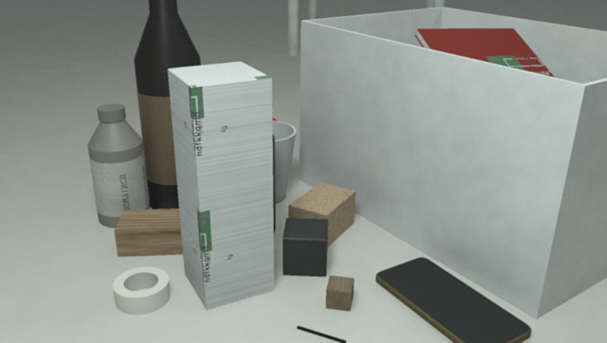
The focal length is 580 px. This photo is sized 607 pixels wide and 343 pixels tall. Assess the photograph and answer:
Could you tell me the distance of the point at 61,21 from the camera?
82.22 inches

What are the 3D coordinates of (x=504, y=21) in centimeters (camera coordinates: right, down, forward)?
(27.2, -20.4, 77.9)

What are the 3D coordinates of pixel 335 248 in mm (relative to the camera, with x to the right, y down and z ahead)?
(35, 86, 642)

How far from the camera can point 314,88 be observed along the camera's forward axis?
73.5 centimetres

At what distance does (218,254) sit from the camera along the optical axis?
1.708 feet

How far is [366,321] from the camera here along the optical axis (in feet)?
1.718

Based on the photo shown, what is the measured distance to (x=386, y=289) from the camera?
1.856ft

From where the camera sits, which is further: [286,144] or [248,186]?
[286,144]

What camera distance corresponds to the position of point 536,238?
510 millimetres

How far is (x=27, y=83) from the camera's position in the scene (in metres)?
1.276

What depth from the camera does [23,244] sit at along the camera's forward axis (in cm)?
64.3

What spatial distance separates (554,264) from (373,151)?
23.5 cm

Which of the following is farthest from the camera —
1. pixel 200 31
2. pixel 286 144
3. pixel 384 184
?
pixel 200 31

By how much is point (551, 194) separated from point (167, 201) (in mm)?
435

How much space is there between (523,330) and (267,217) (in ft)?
0.809

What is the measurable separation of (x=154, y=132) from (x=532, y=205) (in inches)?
16.41

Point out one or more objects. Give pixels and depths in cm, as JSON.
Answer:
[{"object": "bottle", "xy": [117, 166], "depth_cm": 64.9}, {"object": "box", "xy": [326, 208], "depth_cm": 63.6}]

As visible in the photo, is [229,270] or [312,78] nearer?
[229,270]
